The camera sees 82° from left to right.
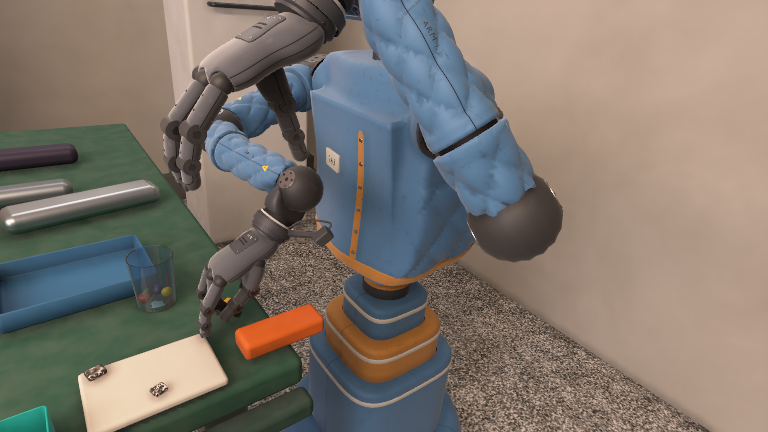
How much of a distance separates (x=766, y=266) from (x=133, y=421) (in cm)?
176.3

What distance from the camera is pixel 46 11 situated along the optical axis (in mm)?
2470

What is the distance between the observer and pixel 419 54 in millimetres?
378

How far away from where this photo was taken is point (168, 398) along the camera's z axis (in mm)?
555

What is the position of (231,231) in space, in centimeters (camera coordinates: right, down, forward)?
(-87.6, 8.9, 254.9)

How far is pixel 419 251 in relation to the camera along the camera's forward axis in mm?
885

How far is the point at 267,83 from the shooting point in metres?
0.415

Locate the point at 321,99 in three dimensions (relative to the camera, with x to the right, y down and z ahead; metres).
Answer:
(-0.133, -0.248, 0.946)

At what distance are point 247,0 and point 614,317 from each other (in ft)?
7.172

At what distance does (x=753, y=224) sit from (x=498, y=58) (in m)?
1.191

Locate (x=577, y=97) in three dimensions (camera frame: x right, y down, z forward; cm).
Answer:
(78.6, -48.1, 180.3)

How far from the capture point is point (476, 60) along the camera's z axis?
2172mm

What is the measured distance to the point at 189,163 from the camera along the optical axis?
14.24 inches

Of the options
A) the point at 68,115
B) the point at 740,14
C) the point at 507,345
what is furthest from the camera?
the point at 68,115

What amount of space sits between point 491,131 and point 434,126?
0.050 m

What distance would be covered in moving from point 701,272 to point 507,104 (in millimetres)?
1038

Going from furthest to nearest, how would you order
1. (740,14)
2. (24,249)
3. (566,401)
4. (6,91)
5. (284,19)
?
(6,91) > (566,401) > (740,14) > (24,249) > (284,19)

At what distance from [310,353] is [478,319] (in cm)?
109.8

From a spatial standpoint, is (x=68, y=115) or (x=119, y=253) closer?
(x=119, y=253)

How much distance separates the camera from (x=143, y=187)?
3.418 ft

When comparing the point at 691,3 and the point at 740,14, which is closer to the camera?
the point at 740,14

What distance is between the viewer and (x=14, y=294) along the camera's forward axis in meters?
0.726

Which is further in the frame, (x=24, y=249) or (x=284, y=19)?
(x=24, y=249)
